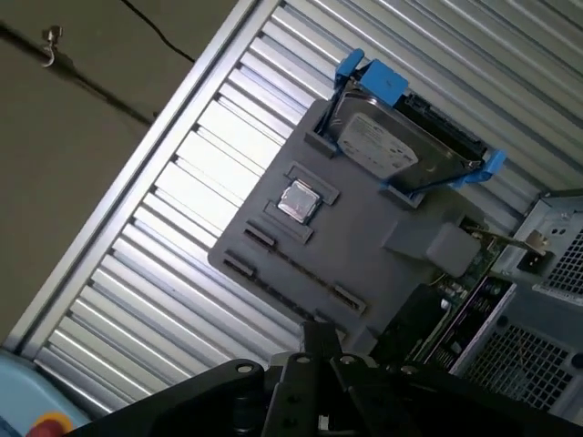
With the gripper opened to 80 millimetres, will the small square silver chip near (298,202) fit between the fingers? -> yes
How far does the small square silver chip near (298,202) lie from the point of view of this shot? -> 358 millimetres or so.
